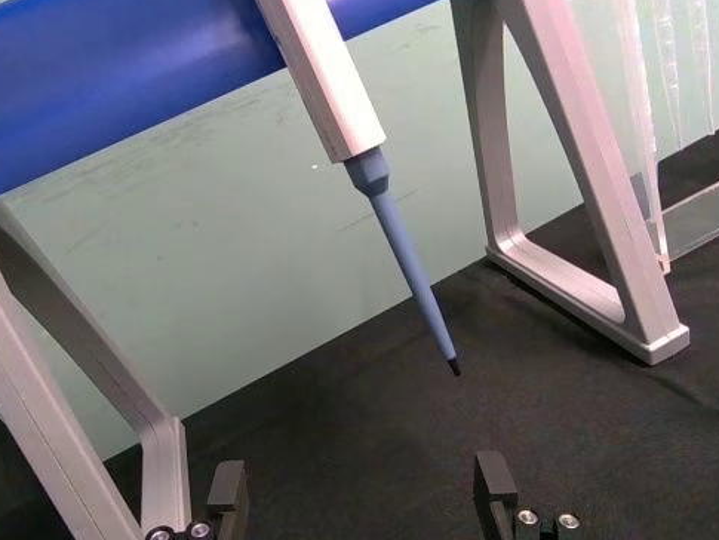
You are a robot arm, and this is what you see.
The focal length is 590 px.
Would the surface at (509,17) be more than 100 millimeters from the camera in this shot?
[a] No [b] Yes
b
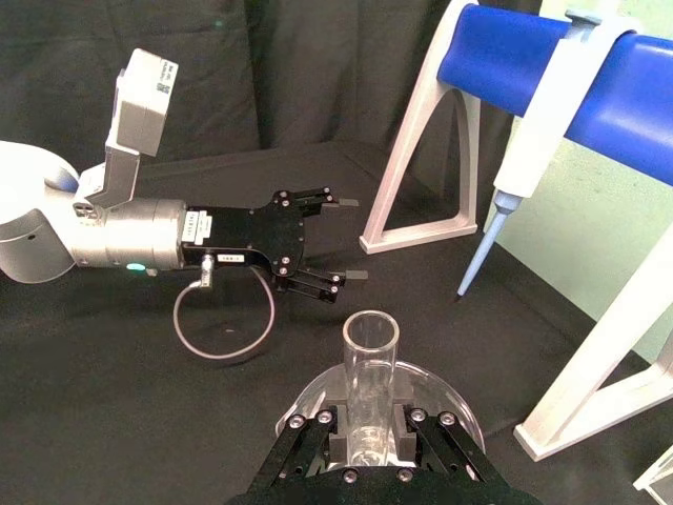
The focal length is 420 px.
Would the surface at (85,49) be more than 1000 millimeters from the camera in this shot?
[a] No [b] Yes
a
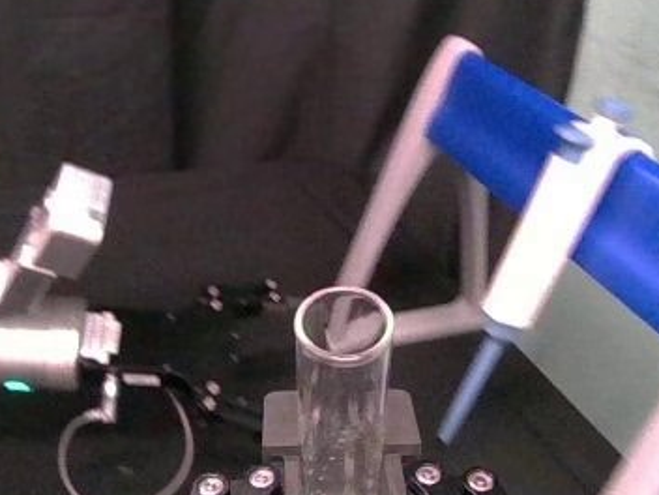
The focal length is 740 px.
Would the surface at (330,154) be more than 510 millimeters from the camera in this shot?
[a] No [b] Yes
b
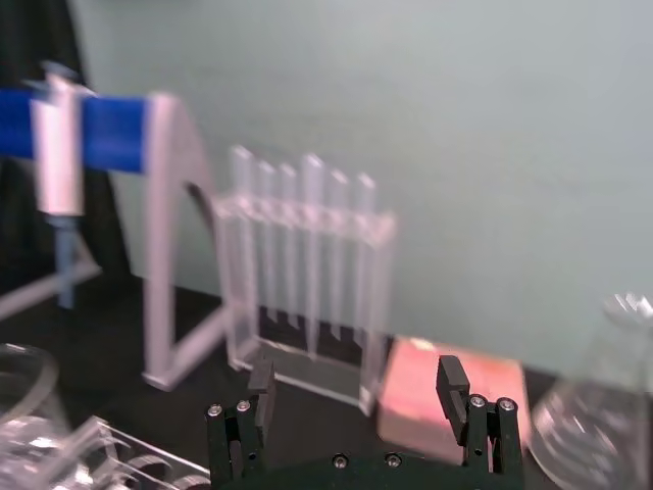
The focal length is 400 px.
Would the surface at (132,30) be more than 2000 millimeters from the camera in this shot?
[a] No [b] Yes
a
